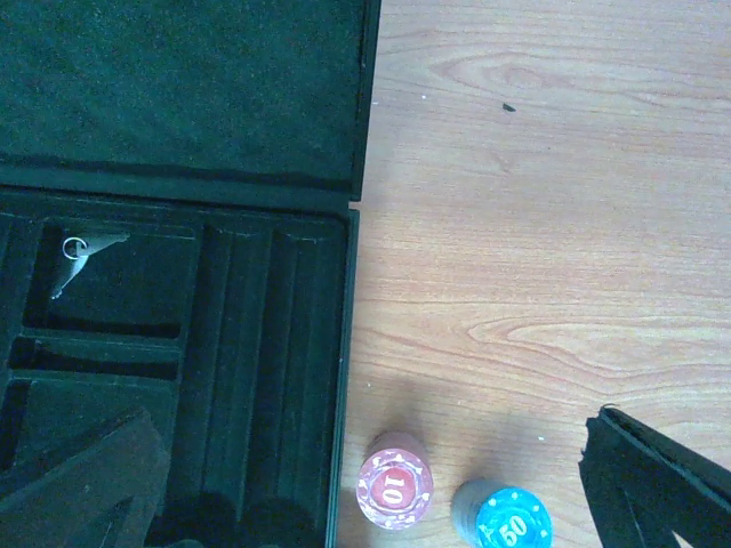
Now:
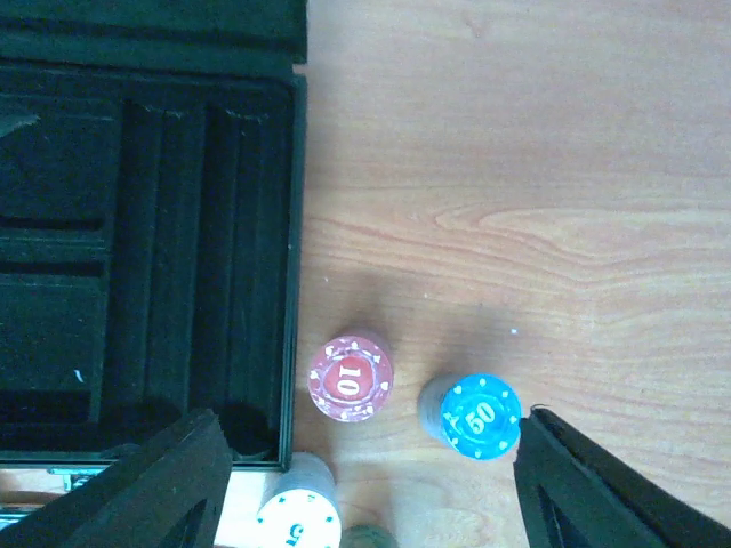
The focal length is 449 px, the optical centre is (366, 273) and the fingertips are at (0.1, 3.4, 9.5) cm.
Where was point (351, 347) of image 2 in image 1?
[396, 458]
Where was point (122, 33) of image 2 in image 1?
[208, 175]
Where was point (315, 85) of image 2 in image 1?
[365, 213]
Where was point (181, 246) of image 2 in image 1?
[243, 352]
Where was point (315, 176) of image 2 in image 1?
[362, 291]
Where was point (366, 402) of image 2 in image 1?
[408, 511]
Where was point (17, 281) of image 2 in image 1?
[100, 380]
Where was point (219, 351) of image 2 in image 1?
[271, 450]
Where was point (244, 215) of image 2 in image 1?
[299, 325]
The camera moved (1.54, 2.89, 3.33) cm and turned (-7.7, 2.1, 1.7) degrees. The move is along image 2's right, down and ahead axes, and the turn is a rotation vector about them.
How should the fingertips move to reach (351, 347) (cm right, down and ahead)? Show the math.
In image 1: (396, 458)
Lens distortion: small
With the camera's turn undone = (396, 458) rotated by (7.7, -2.1, -1.7) degrees = (383, 390)
Disparity in y = 390 - 347 = 43 px
Pixels from centre = 390 - 273 = 117 px
Depth = (focal length · move down - pixels from centre · move ahead) / disparity = (449 · 2.89 - 117 · 3.33) / 43 = (1297.61 - 389.61) / 43 = 908 / 43 = 21.1 cm
Right of the camera = (x - centre x) · depth / focal length = (351 - 366) · 21.1 / 449 = -0.7 cm
Down from the camera = (y - centre y) · depth / focal length = (347 - 273) · 21.1 / 449 = 3.5 cm
Offset = (right, down, depth) - fingertips = (-0.7, 3.5, 21.1) - (0.1, 3.4, 9.5) = (-0.8, 0.1, 11.6) cm
Is that point where the fingertips would close? no
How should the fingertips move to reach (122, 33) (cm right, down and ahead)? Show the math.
In image 1: (208, 175)
Lens distortion: small
With the camera's turn undone = (208, 175) rotated by (7.7, -2.1, -1.7) degrees = (179, 113)
Disparity in y = 113 - 33 = 80 px
Pixels from centre = 113 - 273 = -160 px
Depth = (focal length · move down - pixels from centre · move ahead) / disparity = (449 · 2.89 - (-160) · 3.33) / 80 = (1297.61 - (-532.8)) / 80 = 1830.41 / 80 = 22.9 cm
Right of the camera ≈ -12.6 cm
Down from the camera ≈ -12.4 cm
Offset = (right, down, depth) - fingertips = (-12.6, -12.4, 22.9) - (0.1, 3.4, 9.5) = (-12.7, -15.8, 13.4) cm
Is that point where the fingertips would close? no
